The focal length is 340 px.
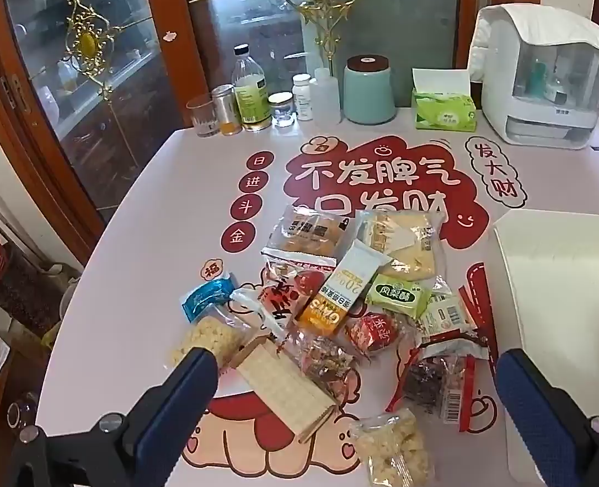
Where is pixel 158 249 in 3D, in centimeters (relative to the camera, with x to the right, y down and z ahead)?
(-23.8, 0.7, 53.5)

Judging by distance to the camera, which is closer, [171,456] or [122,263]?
[171,456]

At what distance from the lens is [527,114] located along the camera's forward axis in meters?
0.504

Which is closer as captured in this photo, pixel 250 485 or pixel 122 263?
pixel 250 485

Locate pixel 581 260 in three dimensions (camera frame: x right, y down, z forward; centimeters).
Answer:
(40.4, 2.1, 36.6)

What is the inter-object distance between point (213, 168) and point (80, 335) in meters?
0.403

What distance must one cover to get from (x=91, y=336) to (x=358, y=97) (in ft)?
2.143

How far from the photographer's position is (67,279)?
1.302 meters

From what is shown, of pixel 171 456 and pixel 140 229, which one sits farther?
pixel 140 229

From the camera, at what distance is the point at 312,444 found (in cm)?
30.1

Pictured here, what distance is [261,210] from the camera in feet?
1.804

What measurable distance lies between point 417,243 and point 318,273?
13.3 cm

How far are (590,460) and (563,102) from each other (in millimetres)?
696

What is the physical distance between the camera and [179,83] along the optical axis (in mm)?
734

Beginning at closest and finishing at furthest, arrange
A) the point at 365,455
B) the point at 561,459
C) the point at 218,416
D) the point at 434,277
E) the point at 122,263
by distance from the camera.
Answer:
the point at 561,459 → the point at 365,455 → the point at 218,416 → the point at 434,277 → the point at 122,263

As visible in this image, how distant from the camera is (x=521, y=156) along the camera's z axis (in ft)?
1.803

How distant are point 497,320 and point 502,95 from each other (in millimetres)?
457

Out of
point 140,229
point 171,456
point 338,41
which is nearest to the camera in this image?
point 171,456

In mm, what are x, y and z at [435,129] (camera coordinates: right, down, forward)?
(277, -243, 641)

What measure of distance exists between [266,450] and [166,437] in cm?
27.8

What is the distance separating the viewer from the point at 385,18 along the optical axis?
1.995 ft

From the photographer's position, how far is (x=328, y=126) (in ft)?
2.298

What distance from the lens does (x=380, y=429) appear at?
0.891 ft
